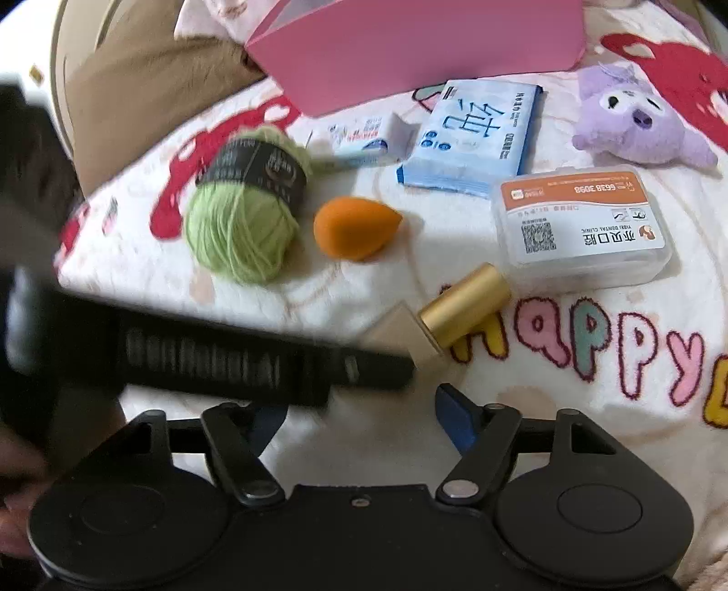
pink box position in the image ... [409, 41]
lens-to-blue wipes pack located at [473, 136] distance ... 19 cm
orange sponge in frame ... yes
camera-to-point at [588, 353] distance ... 13 cm
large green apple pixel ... no large green apple in this image
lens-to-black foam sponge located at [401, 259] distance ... black foam sponge not visible
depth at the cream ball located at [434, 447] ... cream ball not found
